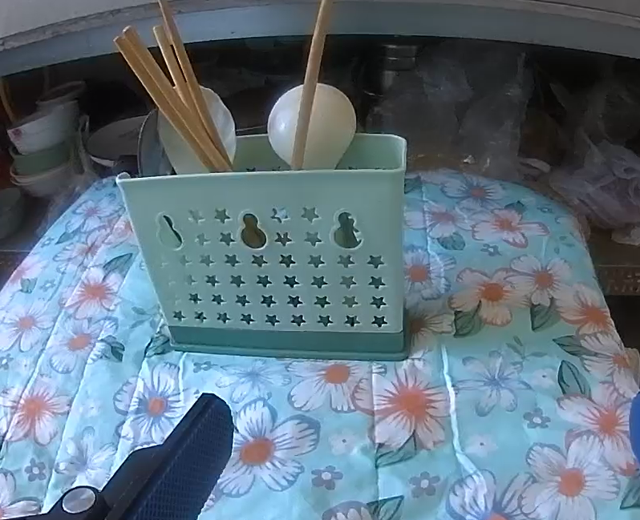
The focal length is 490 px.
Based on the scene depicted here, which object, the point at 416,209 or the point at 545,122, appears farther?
the point at 545,122

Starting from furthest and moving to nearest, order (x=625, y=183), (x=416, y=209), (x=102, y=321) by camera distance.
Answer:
(x=625, y=183) > (x=416, y=209) > (x=102, y=321)

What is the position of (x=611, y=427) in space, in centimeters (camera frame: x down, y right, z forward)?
(11.6, 19.2, 27.8)

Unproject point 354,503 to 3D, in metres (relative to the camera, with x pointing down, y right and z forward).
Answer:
(0.139, 0.015, 0.259)

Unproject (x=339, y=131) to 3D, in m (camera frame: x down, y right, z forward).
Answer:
(-0.082, 0.011, 0.309)

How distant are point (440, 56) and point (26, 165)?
2.450 feet

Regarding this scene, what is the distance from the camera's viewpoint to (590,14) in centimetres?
33.1

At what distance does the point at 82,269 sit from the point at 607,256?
65.2 centimetres

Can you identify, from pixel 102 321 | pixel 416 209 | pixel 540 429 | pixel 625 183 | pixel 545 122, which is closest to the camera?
pixel 540 429

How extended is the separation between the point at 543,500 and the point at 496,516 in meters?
0.032

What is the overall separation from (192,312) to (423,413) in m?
0.179

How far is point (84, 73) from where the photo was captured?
1.076m

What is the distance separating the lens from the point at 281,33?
439mm

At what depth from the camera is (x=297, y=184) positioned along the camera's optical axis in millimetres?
281

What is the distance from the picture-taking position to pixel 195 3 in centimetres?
38.5

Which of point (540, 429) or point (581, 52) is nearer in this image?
point (540, 429)

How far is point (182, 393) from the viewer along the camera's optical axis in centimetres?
33.6

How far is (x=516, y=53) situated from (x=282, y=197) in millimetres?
483

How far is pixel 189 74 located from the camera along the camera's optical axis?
0.288 metres

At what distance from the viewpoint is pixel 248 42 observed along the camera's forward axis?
0.825 metres

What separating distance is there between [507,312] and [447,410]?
102 mm

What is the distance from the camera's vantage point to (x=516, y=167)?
628 millimetres

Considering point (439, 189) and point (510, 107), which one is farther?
point (510, 107)
